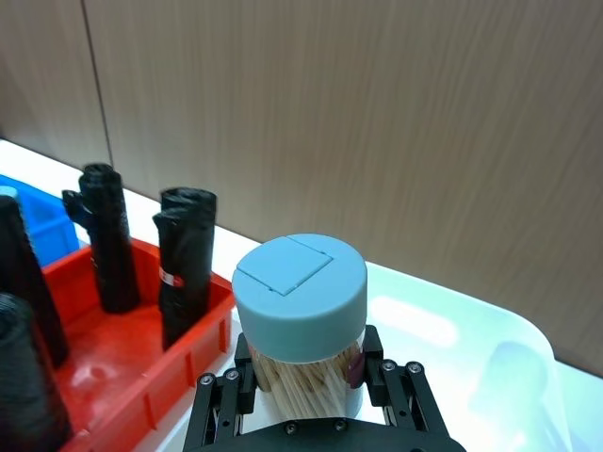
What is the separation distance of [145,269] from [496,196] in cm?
37.5

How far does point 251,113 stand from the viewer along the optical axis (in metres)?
0.47

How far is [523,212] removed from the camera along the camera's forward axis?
360mm

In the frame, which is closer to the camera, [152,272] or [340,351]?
[340,351]

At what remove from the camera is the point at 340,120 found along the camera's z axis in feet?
1.35

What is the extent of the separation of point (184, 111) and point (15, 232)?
0.30m

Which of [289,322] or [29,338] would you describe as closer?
[289,322]

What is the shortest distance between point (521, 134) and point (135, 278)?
408mm

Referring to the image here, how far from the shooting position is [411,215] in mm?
424

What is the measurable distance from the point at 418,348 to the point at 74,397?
1.047 ft

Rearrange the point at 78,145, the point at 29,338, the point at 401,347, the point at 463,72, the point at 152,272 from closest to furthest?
the point at 29,338
the point at 463,72
the point at 401,347
the point at 152,272
the point at 78,145

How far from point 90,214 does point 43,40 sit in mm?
427

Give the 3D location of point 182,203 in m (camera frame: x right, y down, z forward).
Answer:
(-0.095, -0.018, 0.301)

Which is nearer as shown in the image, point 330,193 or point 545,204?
point 545,204

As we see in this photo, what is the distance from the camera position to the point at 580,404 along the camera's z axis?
0.38 m

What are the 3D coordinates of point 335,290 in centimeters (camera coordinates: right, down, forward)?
(1.1, 2.0, 11.6)

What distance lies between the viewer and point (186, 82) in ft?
1.61

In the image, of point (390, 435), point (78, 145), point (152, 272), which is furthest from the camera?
point (78, 145)

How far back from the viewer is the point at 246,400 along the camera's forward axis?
0.13m

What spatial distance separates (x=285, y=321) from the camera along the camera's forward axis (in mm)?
109

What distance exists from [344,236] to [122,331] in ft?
0.92

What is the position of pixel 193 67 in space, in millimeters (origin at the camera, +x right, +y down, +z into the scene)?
(-136, -205, 474)

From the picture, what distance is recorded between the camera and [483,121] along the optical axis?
34.0 cm
